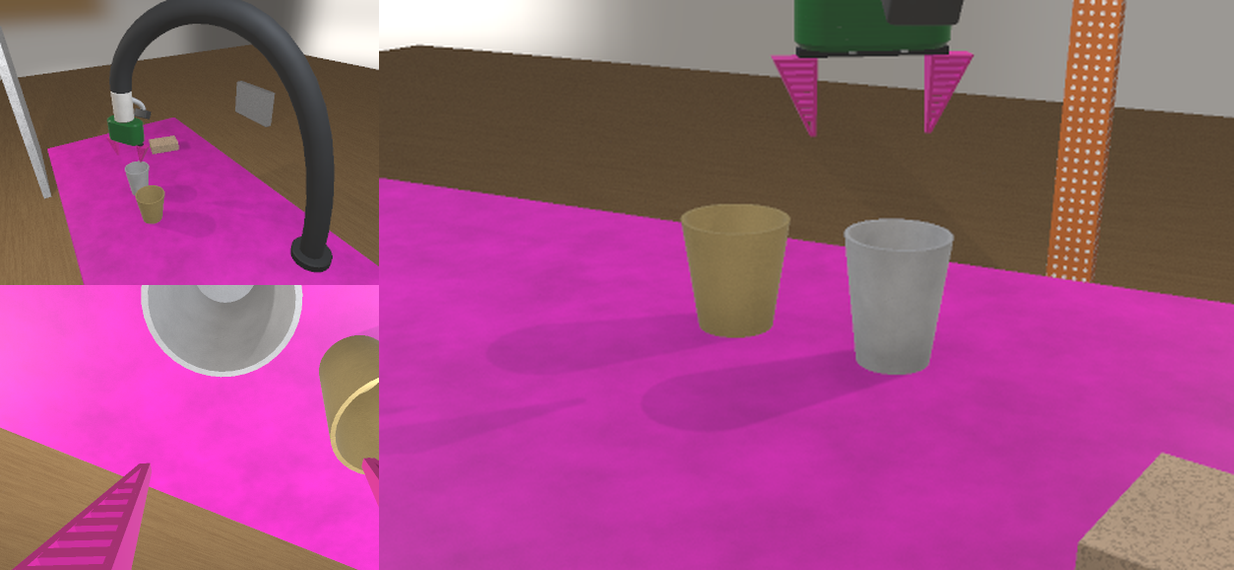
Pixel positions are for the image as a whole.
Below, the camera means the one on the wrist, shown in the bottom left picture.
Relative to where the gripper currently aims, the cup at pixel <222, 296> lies 0.013 m left and 0.024 m up.
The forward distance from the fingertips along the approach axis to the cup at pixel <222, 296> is 0.146 m.
